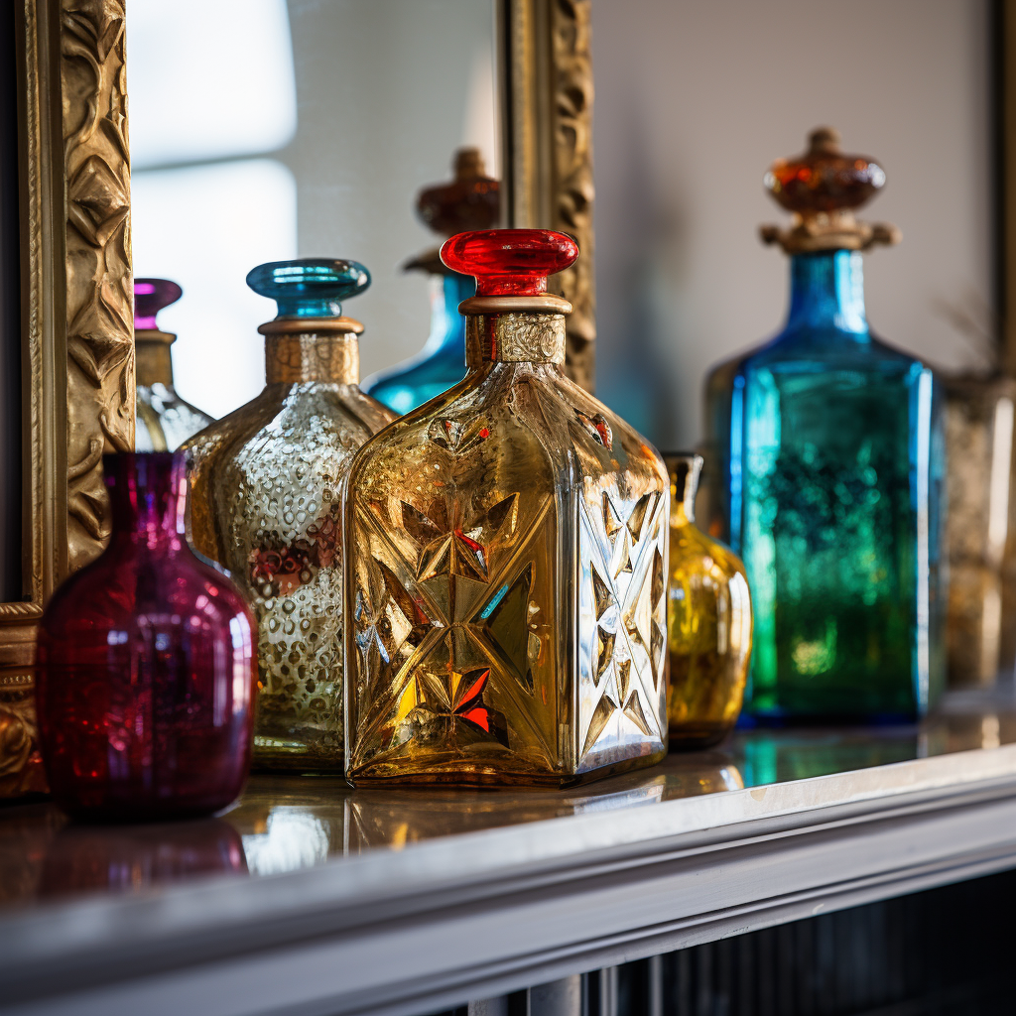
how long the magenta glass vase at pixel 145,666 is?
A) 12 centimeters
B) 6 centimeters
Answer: A
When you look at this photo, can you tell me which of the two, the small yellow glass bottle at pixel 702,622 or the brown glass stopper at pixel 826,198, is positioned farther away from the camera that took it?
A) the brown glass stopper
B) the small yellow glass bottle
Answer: A
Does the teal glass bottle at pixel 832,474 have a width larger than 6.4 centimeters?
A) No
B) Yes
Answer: B
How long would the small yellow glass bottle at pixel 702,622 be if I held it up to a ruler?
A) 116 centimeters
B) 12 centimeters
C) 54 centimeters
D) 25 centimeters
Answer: B
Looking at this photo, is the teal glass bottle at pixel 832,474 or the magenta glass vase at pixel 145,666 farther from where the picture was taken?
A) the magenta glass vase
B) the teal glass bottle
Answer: B
